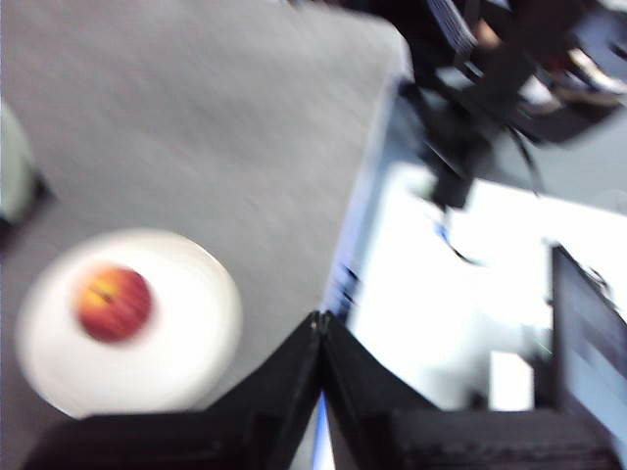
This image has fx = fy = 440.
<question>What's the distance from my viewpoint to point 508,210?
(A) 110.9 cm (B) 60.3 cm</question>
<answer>B</answer>
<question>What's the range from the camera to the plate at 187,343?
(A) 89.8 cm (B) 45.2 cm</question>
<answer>B</answer>
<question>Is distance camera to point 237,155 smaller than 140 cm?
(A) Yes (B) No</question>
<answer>A</answer>
